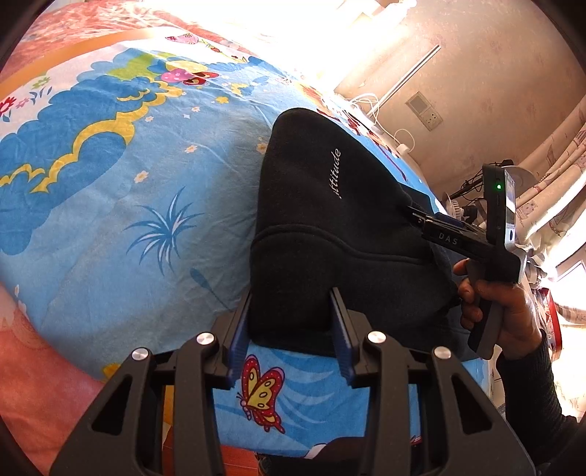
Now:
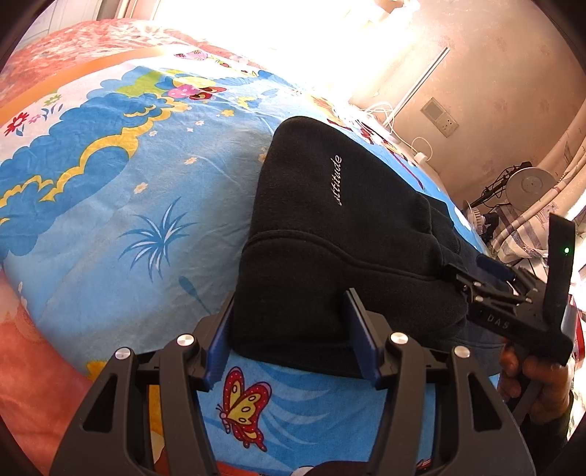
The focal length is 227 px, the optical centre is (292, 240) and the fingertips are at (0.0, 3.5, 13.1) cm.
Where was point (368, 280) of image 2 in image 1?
[367, 270]
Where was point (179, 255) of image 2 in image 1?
[188, 246]
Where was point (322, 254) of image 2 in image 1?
[328, 247]
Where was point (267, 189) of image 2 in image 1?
[273, 183]
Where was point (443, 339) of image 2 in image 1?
[429, 326]
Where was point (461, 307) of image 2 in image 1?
[445, 294]
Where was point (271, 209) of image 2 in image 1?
[279, 204]
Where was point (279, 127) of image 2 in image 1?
[279, 119]
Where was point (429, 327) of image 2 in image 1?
[417, 313]
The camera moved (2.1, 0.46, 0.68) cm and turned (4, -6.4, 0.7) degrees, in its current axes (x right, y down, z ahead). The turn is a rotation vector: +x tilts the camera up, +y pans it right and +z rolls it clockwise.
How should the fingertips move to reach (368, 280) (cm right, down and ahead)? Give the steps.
Match in image 1: (367, 270)
Lens distortion: small
Corrected for the turn = (367, 270) rotated by (-4, 6.4, -0.7) degrees = (398, 287)
Parallax in x = 398 - 368 = 30 px
Pixels from centre = 398 - 292 = 106 px
Depth = (focal length × move right - pixels from centre × move ahead) / parallax = (227 × 2.1 - 106 × 0.68) / 30 = (476.7 - 72.08) / 30 = 404.62 / 30 = 13.5 cm
Right of the camera ≈ 4.7 cm
Down from the camera ≈ 2.5 cm
Offset = (right, down, depth) - fingertips = (4.7, 2.5, 13.5) - (0.0, 3.5, 13.1) = (4.7, -1.0, 0.4) cm
If I closed now, would that point be between the fingertips? maybe
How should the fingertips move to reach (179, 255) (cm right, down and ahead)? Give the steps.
Match in image 1: (188, 246)
Lens distortion: too large to triangulate
Estimated depth ≈ 12.7 cm
Right of the camera ≈ -7.0 cm
Down from the camera ≈ 0.9 cm
Offset = (right, down, depth) - fingertips = (-7.0, 0.9, 12.7) - (0.0, 3.5, 13.1) = (-7.0, -2.6, -0.4) cm
If I closed now, would that point be between the fingertips? no
